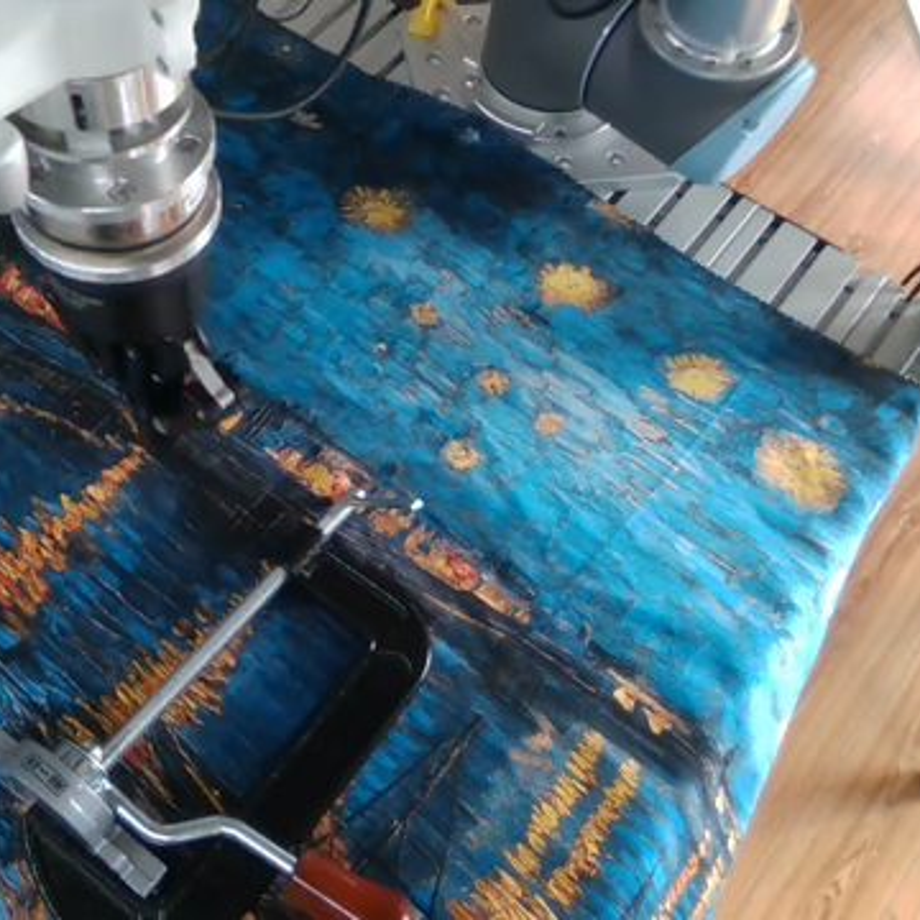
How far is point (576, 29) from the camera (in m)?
0.91
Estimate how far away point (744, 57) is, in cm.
82.5
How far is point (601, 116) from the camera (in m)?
0.94
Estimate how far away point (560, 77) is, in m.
0.94
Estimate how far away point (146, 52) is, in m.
0.42
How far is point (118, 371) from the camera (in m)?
0.59
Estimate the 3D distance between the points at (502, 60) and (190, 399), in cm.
55.9
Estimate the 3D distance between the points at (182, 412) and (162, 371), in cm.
2.3
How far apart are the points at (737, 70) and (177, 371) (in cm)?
51.1
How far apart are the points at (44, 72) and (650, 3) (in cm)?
59.4
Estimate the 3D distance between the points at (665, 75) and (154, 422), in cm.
48.5
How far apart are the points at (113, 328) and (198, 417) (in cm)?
6.5
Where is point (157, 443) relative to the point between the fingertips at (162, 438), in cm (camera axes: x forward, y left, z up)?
-1.5, 0.1, -0.3
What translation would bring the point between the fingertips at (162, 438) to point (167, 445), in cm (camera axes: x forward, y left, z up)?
-1.9, -0.5, -0.4
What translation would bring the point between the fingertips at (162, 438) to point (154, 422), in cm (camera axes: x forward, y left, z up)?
-2.9, 0.1, 0.8
